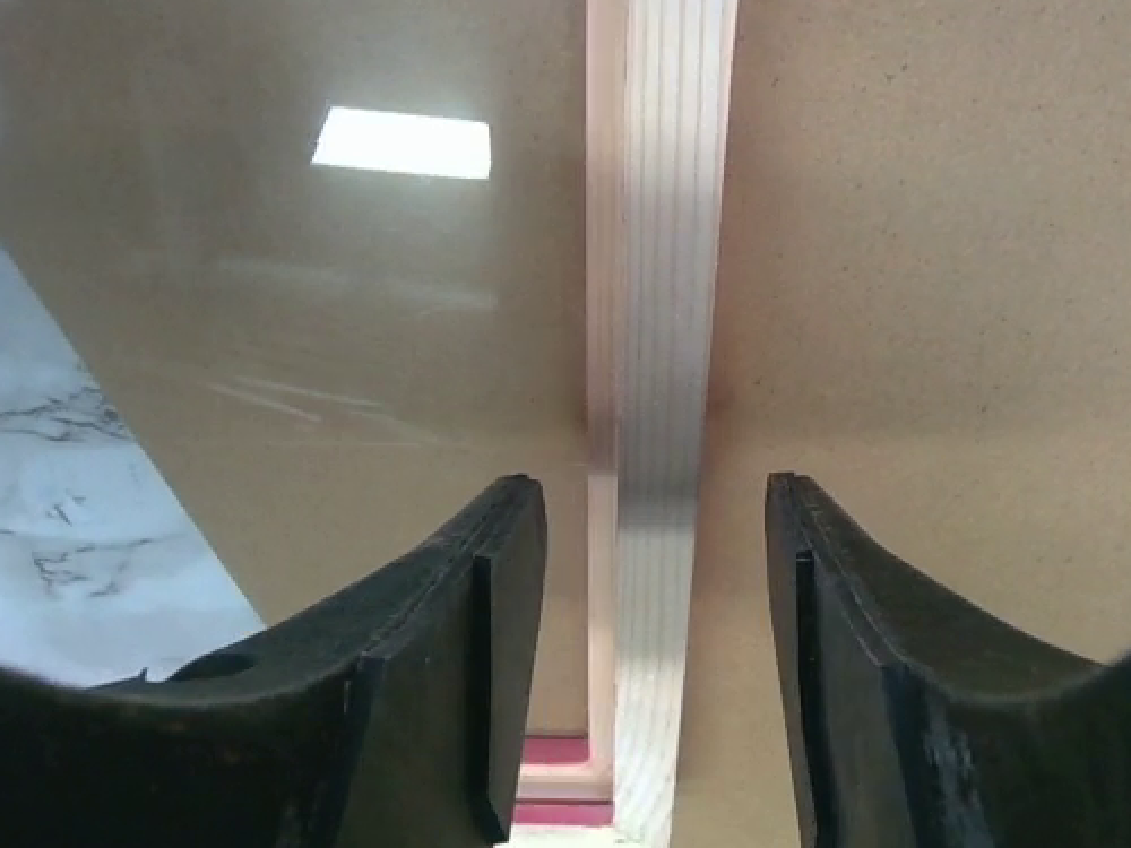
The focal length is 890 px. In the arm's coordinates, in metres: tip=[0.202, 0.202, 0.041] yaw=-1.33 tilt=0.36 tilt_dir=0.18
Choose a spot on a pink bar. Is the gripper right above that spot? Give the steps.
Pink bar: pixel (534, 808)
Going straight down, the gripper lands at: (657, 480)
Error right in the picture ≈ -0.033 m
Error up in the picture ≈ -0.100 m
Picture right, in the arm's axes = (cos(yaw), sin(yaw)) = (cos(-1.33), sin(-1.33)) = (0.238, -0.971)
Picture up, in the arm's axes = (-sin(yaw), cos(yaw)) = (0.971, 0.238)
Move = error right × picture right + error up × picture up = -0.033 × (0.238, -0.971) + (-0.100) × (0.971, 0.238) = (-0.105, 0.008) m
New position = tip + move = (0.202, 0.202) + (-0.105, 0.008) = (0.097, 0.210) m
Length of the move = √((-0.105)² + 0.008²) = 0.105 m
Lined up (within 0.02 m)? 0.105 ≥ 0.02, so no
